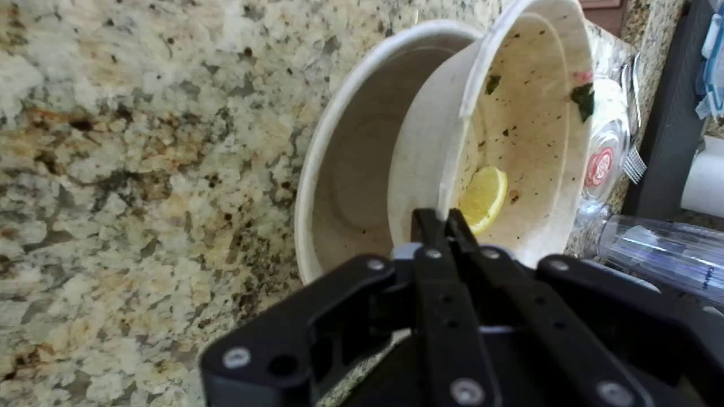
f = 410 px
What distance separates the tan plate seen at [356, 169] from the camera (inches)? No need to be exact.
12 in

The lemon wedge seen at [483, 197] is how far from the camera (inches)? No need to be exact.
11 in

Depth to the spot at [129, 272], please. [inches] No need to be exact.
9 in

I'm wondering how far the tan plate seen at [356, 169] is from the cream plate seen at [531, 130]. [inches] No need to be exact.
5 in

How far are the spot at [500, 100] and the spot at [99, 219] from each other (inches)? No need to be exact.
9 in

